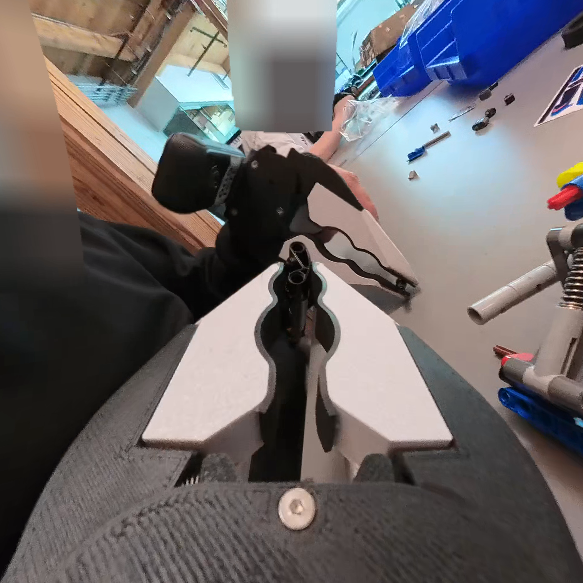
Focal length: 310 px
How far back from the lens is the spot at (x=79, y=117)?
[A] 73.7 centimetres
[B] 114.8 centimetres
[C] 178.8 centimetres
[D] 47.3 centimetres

[A]

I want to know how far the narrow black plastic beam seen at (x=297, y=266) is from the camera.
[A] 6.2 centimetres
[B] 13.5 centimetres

[B]

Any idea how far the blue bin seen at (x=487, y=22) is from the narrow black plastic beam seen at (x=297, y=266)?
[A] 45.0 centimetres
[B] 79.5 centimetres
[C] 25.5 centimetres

[A]

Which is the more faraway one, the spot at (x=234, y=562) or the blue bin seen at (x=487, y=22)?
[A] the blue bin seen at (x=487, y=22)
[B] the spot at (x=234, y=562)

[A]

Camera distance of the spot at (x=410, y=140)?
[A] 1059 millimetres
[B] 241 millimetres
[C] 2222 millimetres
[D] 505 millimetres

[D]

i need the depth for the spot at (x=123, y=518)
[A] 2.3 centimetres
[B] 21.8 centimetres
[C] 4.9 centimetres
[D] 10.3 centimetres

[C]

